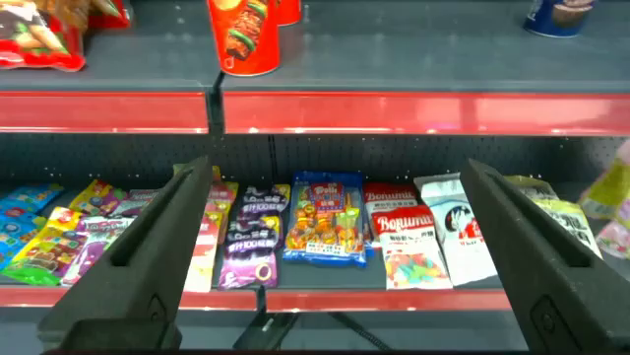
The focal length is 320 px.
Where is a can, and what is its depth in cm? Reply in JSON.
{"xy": [243, 19], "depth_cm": 29.8}
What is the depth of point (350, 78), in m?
0.330
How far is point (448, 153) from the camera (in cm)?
75.9
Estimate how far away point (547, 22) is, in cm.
41.1
